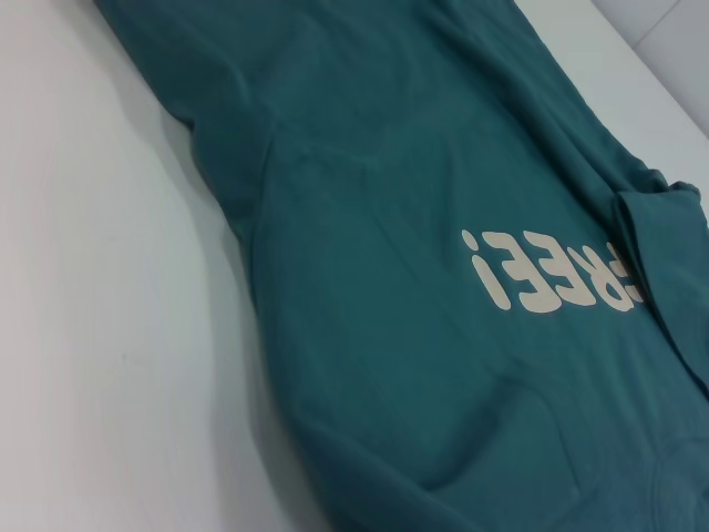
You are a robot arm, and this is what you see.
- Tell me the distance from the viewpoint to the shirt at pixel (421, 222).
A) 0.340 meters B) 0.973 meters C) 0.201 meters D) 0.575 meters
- A
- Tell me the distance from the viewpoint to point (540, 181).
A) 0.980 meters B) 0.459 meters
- B
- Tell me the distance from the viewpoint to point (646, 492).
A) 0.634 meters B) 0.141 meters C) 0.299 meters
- C
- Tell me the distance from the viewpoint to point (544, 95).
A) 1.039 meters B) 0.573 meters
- B
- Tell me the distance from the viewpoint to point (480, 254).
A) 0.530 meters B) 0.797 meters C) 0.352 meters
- C
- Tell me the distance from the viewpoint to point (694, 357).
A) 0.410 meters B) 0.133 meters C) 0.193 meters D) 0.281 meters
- A
